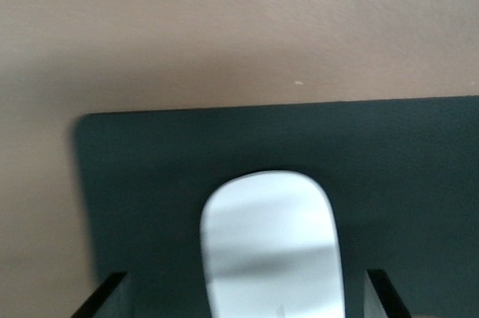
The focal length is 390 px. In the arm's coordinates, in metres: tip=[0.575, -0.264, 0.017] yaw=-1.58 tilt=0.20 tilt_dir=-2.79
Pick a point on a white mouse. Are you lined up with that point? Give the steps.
White mouse: pixel (270, 261)
Going straight down, the gripper lands at: (250, 268)
Offset right in the image ≈ 0.009 m
Offset up in the image ≈ 0.002 m
Image right, in the arm's axes = (cos(yaw), sin(yaw)) = (cos(-1.58), sin(-1.58)) = (-0.009, -1.000)
Image up, in the arm's axes = (-sin(yaw), cos(yaw)) = (1.000, -0.009)
Move = offset right · image right + offset up · image up = 0.009 · (-0.009, -1.000) + 0.002 · (1.000, -0.009) = (0.002, -0.009) m
Target = tip + move = (0.575, -0.264) + (0.002, -0.009) = (0.577, -0.273) m
Distance to move = √(0.002² + (-0.009)²) = 0.009 m
Lined up (within 0.02 m)? 0.009 < 0.02, so yes
